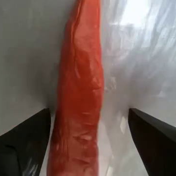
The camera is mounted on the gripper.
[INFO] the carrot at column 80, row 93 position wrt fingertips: 1 centimeter to the left; 2 centimeters up; 1 centimeter back
